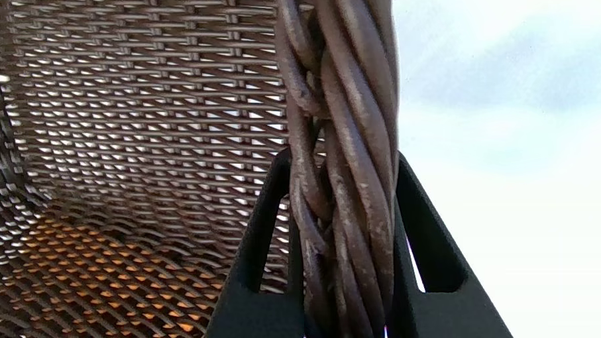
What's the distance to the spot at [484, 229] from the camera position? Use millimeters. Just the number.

284

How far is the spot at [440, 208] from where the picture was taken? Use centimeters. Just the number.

29.2

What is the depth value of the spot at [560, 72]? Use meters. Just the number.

0.230

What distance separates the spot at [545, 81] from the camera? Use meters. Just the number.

0.234

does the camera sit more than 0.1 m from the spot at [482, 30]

yes

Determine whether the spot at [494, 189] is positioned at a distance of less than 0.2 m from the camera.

no

